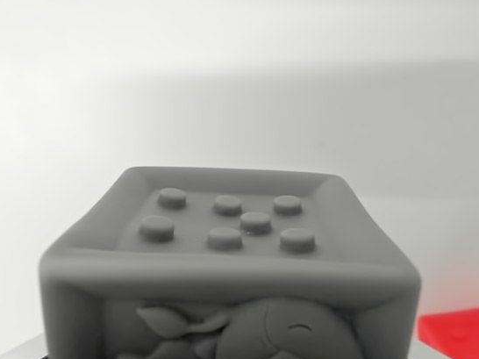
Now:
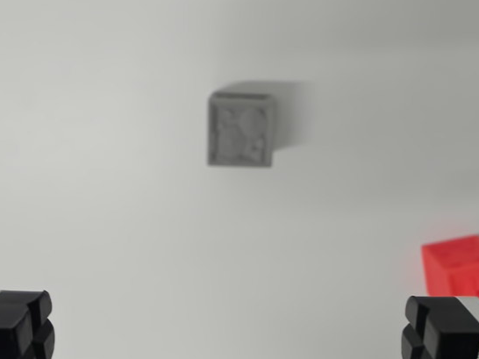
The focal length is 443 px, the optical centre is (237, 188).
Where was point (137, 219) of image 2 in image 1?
out of view
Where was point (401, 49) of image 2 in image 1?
out of view
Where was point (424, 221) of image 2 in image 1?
[427, 275]
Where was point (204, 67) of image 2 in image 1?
out of view
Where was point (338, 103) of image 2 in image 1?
[281, 40]
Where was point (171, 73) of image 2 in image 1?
out of view
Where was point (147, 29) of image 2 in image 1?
out of view
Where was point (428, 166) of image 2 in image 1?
[444, 176]
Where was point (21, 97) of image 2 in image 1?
out of view
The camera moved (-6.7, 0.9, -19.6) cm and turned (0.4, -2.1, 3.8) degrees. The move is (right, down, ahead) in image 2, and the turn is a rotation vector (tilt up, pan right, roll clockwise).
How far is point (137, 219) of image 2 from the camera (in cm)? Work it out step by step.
In image 1: out of view, so can't triangulate
Depth by eye: about 43.3 cm
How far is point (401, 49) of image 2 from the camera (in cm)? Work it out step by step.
In image 1: out of view, so can't triangulate
Depth by eye: about 38.5 cm
